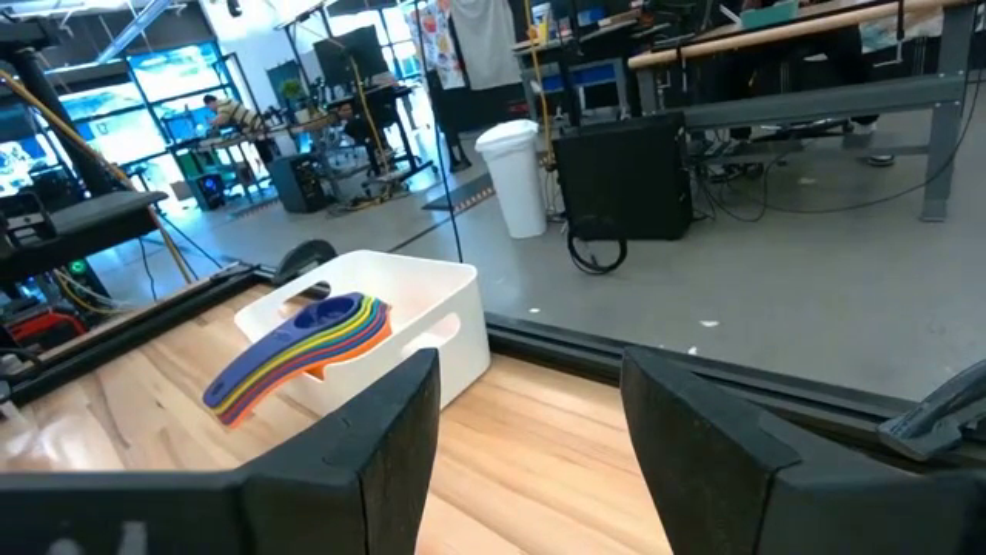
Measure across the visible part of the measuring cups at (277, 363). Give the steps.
Real size ~ 14.7 cm
Opposite edges: (206, 406), (382, 301)
Apparent size = sqrt((382 - 206)**2 + (406 - 301)**2) = 205 px
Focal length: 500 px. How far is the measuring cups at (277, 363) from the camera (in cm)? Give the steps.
Distance = focal length * real size / apparent size = 500 * 14.7 / 205 = 35.9 cm
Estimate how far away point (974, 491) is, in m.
0.038
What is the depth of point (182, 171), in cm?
468.7
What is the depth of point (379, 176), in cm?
466.4
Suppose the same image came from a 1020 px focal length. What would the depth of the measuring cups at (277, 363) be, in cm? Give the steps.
Distance = focal length * real size / apparent size = 1020 * 14.7 / 205 = 73.1 cm
